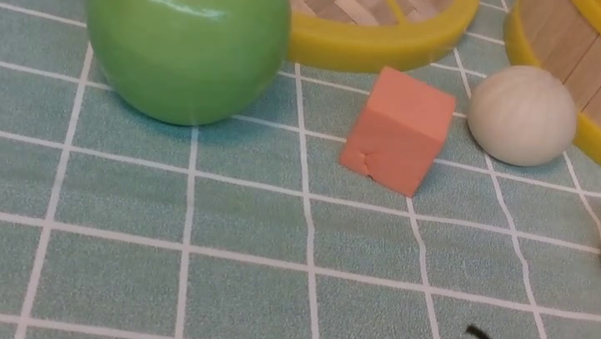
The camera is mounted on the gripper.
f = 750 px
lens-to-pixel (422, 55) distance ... 0.40 m
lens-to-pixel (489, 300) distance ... 0.30 m
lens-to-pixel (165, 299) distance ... 0.25 m
